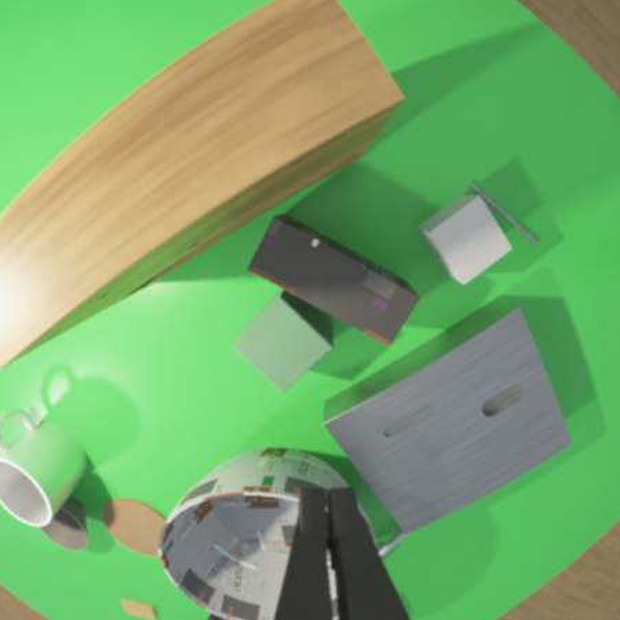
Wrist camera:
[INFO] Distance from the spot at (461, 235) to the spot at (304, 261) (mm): 110
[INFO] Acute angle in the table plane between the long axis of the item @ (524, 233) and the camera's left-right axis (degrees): 35
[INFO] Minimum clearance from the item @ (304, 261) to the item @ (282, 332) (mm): 6
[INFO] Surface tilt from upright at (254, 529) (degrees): 90
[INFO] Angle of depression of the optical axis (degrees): 74
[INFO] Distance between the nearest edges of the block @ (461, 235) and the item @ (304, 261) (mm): 31
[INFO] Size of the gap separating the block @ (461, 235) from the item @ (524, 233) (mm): 9
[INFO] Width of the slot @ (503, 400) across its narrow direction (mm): 18
